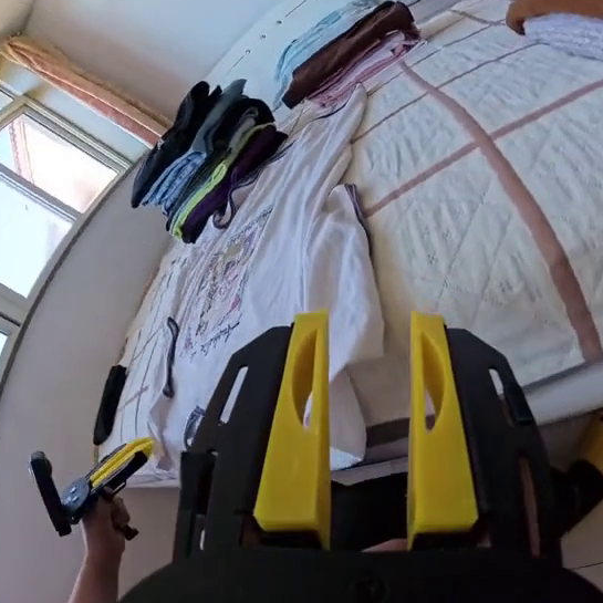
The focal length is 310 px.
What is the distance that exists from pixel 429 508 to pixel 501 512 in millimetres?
16

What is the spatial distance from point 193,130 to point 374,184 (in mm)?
592

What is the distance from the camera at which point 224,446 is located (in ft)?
0.238

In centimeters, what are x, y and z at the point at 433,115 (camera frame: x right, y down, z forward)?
(12.3, -19.8, 27.5)

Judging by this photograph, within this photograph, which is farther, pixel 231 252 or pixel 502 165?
pixel 231 252

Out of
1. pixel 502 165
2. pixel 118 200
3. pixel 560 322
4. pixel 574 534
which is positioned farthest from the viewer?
pixel 118 200

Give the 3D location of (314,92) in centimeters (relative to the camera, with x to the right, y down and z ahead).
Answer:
(0.7, -45.6, 61.0)

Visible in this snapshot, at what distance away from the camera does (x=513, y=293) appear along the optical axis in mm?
147

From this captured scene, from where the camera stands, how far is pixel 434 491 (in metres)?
0.053

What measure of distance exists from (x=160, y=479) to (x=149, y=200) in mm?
748

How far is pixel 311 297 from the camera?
0.780ft

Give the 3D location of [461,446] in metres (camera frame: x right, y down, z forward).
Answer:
(0.037, 0.034, 0.061)

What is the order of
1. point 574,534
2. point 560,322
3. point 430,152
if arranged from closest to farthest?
point 560,322, point 430,152, point 574,534

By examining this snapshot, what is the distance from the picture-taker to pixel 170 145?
666mm

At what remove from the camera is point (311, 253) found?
0.259 metres

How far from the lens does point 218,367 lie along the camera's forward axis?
1.138ft

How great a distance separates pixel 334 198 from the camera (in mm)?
299

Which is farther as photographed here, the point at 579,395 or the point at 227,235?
the point at 227,235

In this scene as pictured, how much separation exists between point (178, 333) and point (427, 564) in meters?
0.572

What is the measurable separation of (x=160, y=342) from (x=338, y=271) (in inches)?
21.86

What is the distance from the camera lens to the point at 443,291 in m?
0.177

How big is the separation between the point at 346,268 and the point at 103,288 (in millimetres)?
1600

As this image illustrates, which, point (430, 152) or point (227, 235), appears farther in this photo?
point (227, 235)
